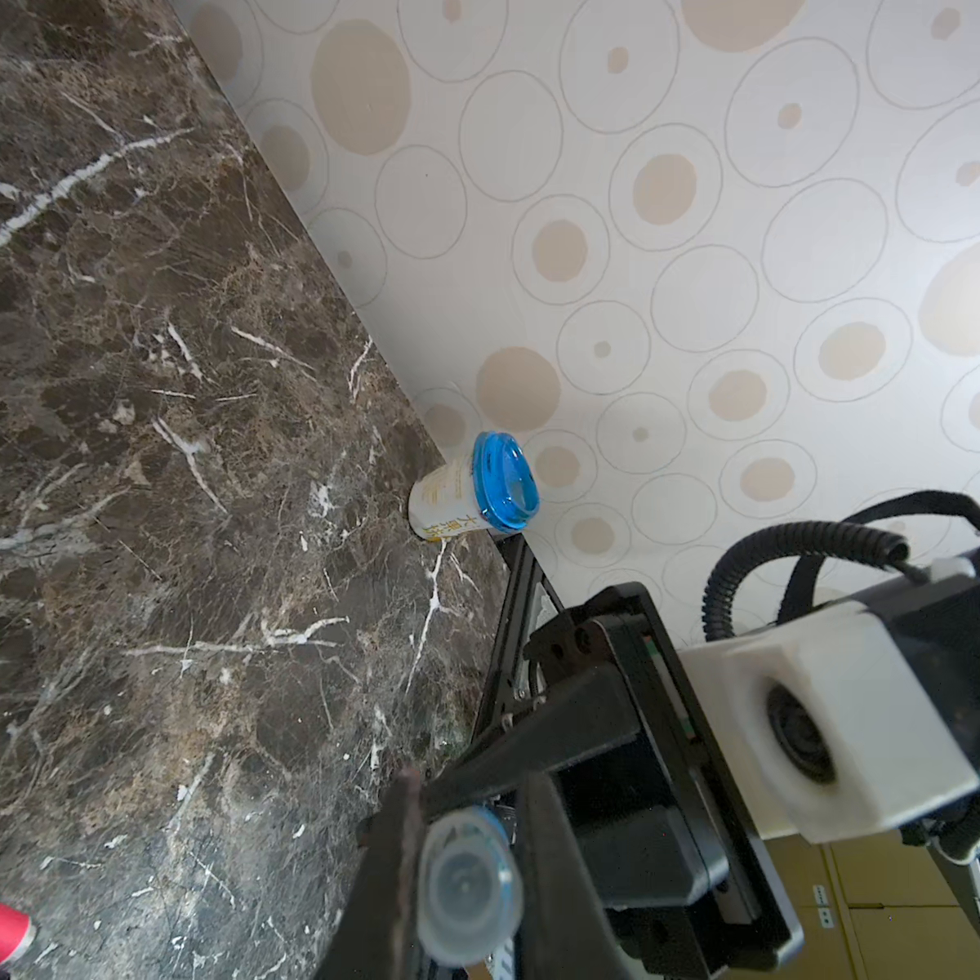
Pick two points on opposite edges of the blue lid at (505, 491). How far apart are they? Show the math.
Real size: about 9.2 cm
Opposite edges: (490, 432), (516, 531)
Size in the image = sqrt((516 - 490)^2 + (531 - 432)^2) = 102 px
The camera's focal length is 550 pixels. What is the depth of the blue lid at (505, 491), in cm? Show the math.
Distance = focal length * real size / size in the image = 550 * 9.2 / 102 = 49.6 cm
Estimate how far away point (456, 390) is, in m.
0.696
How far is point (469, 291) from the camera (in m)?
0.628
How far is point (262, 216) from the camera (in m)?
0.503
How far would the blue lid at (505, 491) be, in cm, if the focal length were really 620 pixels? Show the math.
Distance = focal length * real size / size in the image = 620 * 9.2 / 102 = 55.9 cm
